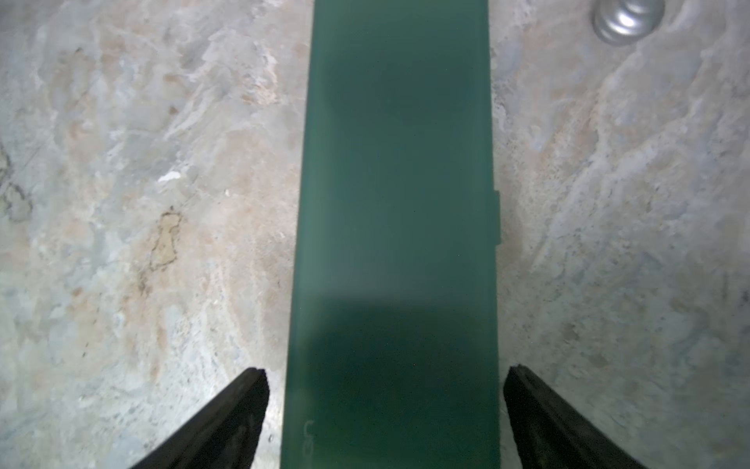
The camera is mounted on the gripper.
From this vantage point, how far off is the dark green case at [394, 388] (inches)? No need to be exact. Tell me briefly. Answer: About 3 inches from the camera.
